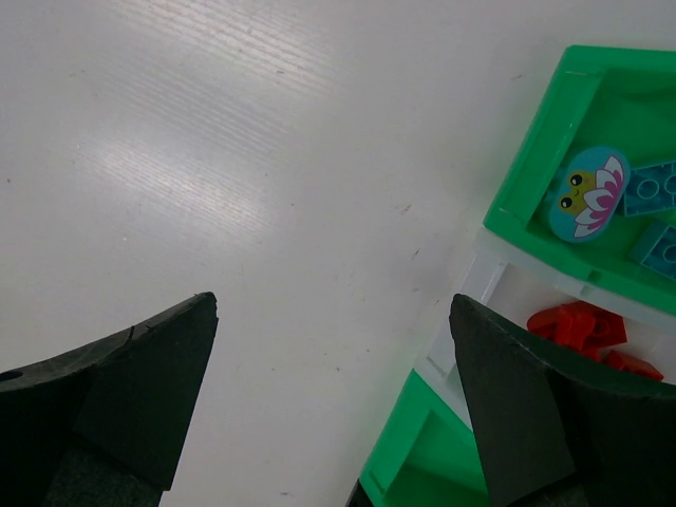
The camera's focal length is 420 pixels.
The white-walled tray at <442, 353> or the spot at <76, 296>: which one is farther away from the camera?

the spot at <76, 296>

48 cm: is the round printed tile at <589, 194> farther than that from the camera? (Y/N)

N

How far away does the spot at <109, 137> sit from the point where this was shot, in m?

0.323 m

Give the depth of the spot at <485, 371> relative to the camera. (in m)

0.111 m

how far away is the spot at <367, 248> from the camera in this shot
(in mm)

324 mm

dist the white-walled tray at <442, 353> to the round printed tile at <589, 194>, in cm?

14.4 cm

